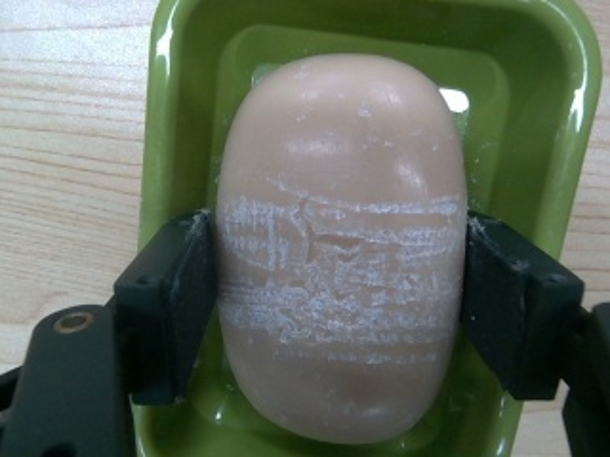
* **depth at the pale pink soap bar located at [342, 277] (cm):** 7.7
* **distant one of the spot at pixel [382, 191], the spot at pixel [490, 400]:** spot at pixel [490, 400]
* **the green dish located at [569, 94] camera distance (cm):** 8.5
* **the spot at pixel [248, 313] distance from viewpoint (cm):** 8.3
* **measured distance the green dish located at [569, 94] to the pale pink soap bar located at [342, 277] (cm):** 6.1
* **camera-to-spot at pixel [231, 231] distance (cm):** 8.0
